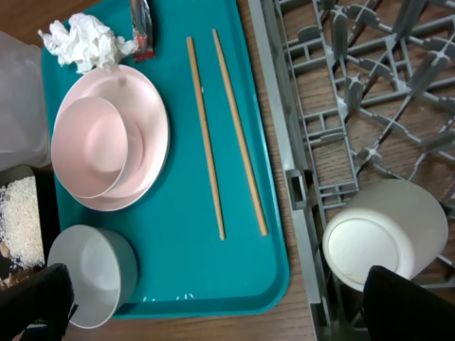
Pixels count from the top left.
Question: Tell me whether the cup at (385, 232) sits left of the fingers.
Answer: No.

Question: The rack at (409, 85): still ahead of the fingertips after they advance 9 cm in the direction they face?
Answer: Yes.

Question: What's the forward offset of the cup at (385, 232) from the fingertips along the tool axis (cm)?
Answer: Around 8.4 cm.

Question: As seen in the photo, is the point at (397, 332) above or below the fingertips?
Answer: Below.

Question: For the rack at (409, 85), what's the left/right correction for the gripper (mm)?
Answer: 165 mm right.

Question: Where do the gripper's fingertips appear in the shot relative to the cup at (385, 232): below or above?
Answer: Below.

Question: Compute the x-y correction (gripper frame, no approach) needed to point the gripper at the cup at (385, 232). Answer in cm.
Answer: 10.4 cm right, 4.3 cm down.

